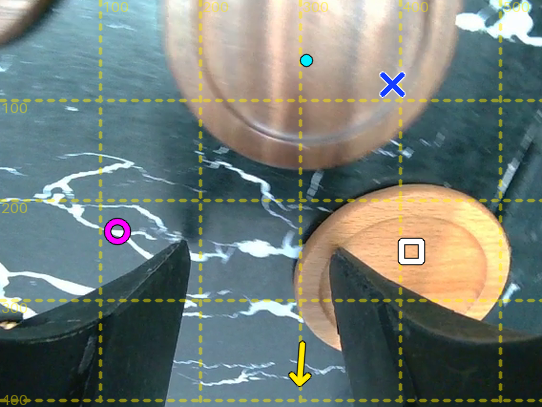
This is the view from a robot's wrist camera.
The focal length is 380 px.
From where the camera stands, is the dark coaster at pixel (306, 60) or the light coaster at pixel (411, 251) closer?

dark coaster

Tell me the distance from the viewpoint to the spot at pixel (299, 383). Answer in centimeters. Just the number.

19.9

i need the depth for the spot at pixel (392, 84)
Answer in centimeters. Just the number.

12.1

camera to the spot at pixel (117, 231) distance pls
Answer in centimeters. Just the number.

15.1

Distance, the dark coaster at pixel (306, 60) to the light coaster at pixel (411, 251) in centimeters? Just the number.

8.9

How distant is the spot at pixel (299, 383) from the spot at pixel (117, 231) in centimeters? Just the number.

12.5

